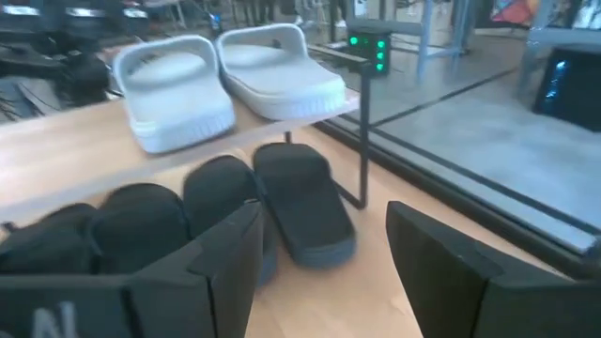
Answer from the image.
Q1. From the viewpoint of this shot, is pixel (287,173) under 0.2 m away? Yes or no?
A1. No.

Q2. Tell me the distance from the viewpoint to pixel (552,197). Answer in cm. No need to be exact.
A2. 155

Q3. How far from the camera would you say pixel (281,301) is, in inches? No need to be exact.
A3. 11

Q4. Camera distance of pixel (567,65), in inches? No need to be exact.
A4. 81

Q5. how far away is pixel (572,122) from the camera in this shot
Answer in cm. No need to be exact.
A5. 211

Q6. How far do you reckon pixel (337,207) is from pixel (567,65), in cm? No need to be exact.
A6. 260

